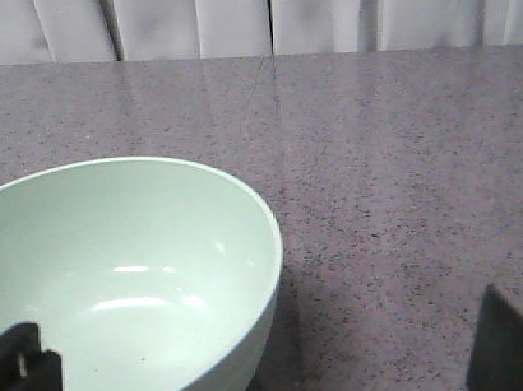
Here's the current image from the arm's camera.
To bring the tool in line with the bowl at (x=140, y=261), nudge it left.
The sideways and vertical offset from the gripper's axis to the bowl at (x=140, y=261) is 7.4cm to the left and 11.3cm down.
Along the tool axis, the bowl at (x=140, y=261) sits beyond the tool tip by 26.2cm.
